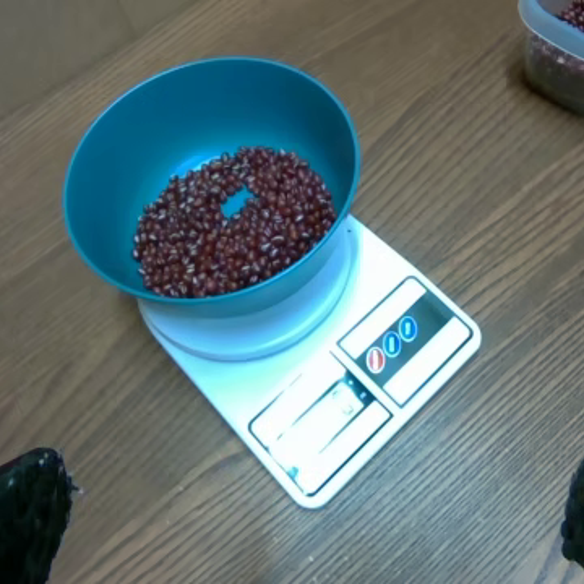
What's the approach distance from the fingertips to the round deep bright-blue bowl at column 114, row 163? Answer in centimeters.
26.0
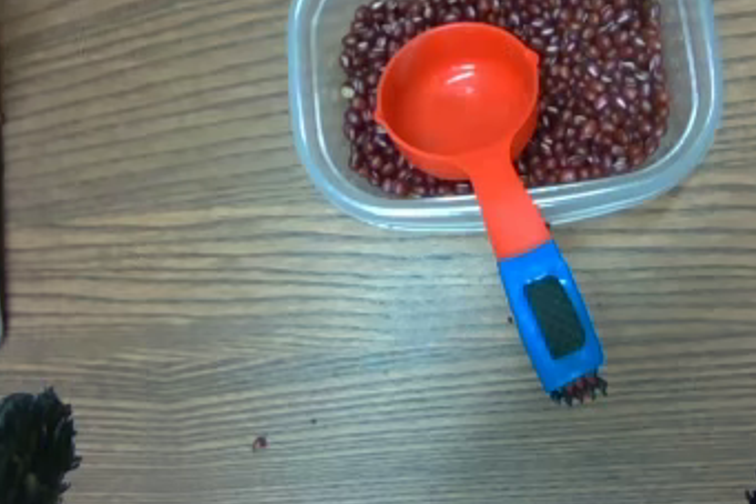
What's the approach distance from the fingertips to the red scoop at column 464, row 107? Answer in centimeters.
21.4
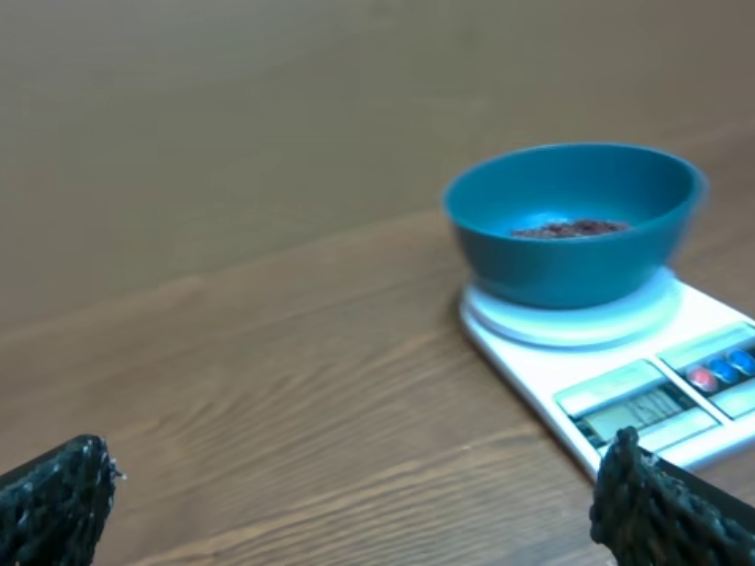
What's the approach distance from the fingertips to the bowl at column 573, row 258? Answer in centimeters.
20.4
